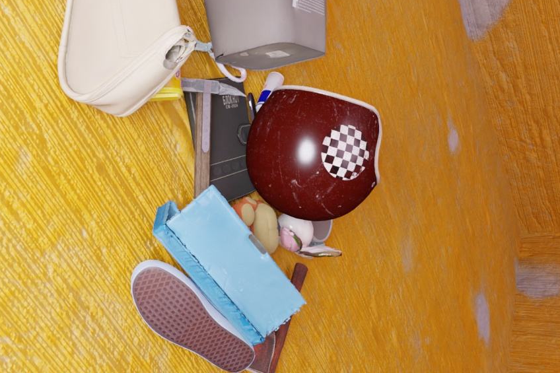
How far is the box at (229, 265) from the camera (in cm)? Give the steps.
Opposite edges: (169, 201), (276, 330)
Real span parallel to the image plane ≈ 24.1 cm
Apparent span = √((276 - 169)² + (330 - 201)²) = 168 px
Focal length ≈ 610 px
Depth = focal length · real span / apparent span = 610 · 24.1 / 168 = 87.5 cm
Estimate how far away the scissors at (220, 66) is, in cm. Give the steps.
Opposite edges: (195, 42), (244, 80)
Real span parallel to the image plane ≈ 10.4 cm
Apparent span = √((244 - 195)² + (80 - 42)²) = 62 px
Depth = focal length · real span / apparent span = 610 · 10.4 / 62 = 102.3 cm
